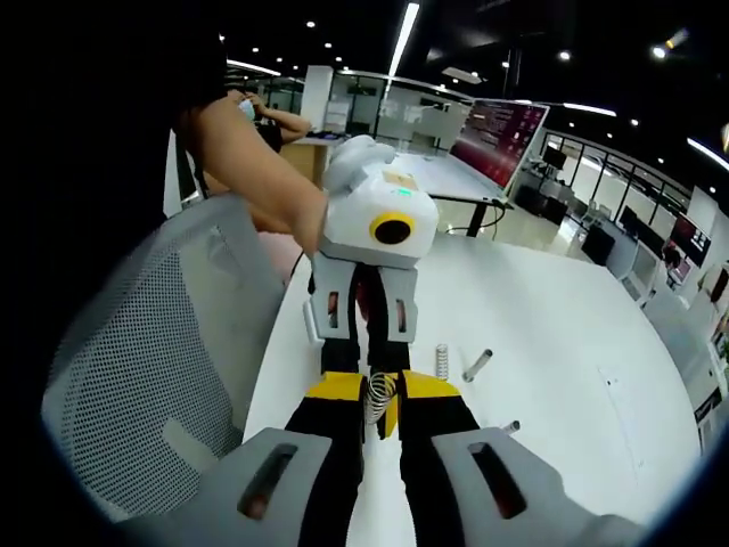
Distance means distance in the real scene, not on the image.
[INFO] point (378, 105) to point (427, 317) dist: 576.4 cm
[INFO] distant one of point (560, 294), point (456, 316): point (560, 294)
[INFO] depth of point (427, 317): 35.8 cm
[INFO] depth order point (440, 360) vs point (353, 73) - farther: point (353, 73)
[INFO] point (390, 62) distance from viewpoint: 395.7 cm
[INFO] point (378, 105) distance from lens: 465.9 cm
